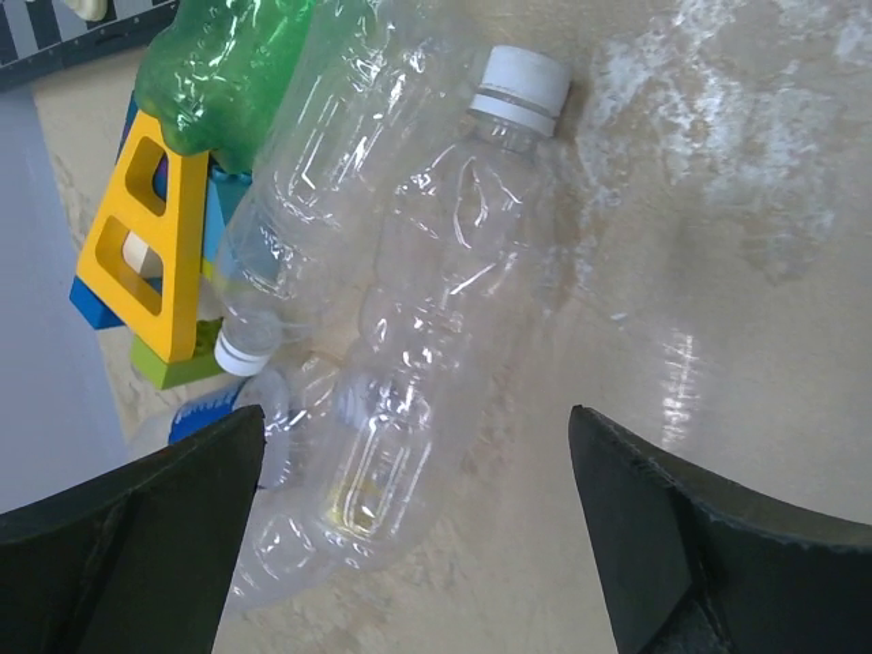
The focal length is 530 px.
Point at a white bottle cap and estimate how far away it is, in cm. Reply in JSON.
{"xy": [519, 74], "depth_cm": 17.2}
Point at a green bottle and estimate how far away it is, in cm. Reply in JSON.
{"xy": [213, 75], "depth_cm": 21.3}
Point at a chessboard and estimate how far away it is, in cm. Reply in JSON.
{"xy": [47, 40], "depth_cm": 34.2}
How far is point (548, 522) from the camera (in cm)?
25.4
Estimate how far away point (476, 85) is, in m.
0.174
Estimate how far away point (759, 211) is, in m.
0.172
